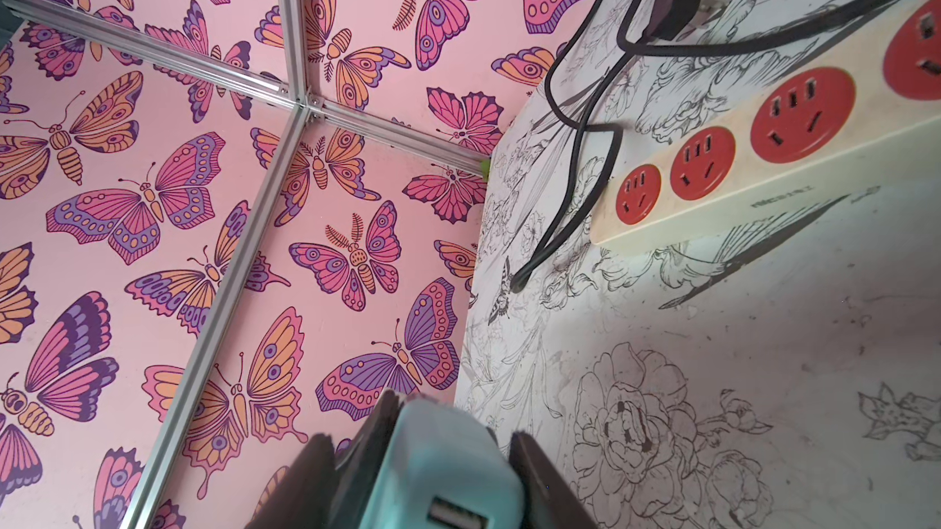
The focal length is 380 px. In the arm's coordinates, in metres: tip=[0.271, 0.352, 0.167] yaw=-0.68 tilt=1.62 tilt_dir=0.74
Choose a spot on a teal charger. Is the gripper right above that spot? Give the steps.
Teal charger: pixel (432, 482)
Where the gripper would land: below the image
Error right in the image ≈ 0.014 m
Error up in the image ≈ -0.019 m (as if seen from straight overhead; perspective puts the point's pixel above the landing spot)
Image right, in the arm's axes = (cos(yaw), sin(yaw)) = (cos(-0.68), sin(-0.68)) = (0.778, -0.629)
Image up, in the arm's axes = (-sin(yaw), cos(yaw)) = (0.629, 0.778)
Move = error right × image right + error up × image up = 0.014 × (0.778, -0.629) + (-0.019) × (0.629, 0.778) = (-0.001, -0.024) m
Goal = tip + move = (0.271, 0.352) + (-0.001, -0.024) = (0.270, 0.328) m
Length of the move = √((-0.001)² + (-0.024)²) = 0.024 m
Lined up (within 0.02 m)? 0.024 ≥ 0.02, so no
